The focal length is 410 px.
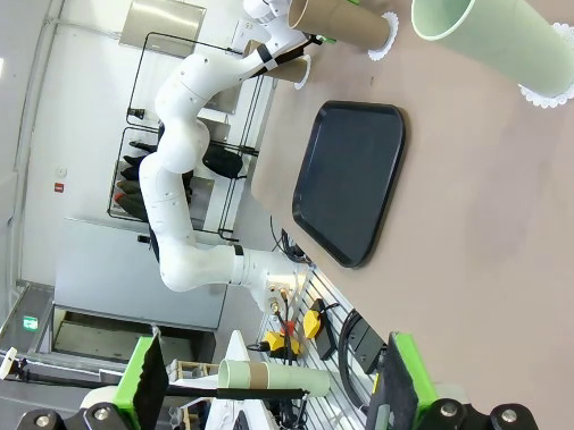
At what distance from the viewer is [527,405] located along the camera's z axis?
12.13 inches

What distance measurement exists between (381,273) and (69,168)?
4444mm

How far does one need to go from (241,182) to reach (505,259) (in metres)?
4.37

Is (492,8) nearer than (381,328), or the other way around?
(492,8)

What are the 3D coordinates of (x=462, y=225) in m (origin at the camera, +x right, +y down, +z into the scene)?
(0.202, 0.010, 0.447)

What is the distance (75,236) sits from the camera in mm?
3978

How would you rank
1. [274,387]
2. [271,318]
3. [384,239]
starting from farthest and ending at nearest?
[271,318]
[274,387]
[384,239]

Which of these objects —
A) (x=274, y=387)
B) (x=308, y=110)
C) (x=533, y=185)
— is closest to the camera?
(x=533, y=185)

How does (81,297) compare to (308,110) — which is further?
(81,297)

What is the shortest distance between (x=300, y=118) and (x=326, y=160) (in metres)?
0.23

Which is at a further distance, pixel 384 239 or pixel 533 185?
pixel 384 239

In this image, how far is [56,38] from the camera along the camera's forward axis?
373.7 centimetres

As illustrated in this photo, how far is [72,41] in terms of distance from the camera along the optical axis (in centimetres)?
380.7

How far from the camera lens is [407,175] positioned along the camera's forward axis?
1.848ft

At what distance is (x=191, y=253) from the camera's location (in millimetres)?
1042

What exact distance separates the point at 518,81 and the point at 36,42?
4.32m

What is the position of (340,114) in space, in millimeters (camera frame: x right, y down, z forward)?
(105, -198, 786)

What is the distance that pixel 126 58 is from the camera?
4.03 meters

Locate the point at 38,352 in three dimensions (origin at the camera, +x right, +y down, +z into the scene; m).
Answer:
(-2.893, 1.590, 3.996)

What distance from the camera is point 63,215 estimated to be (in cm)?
425.1

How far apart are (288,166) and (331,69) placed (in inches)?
10.55

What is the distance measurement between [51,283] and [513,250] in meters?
5.11

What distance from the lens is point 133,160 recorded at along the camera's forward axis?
4.23 meters
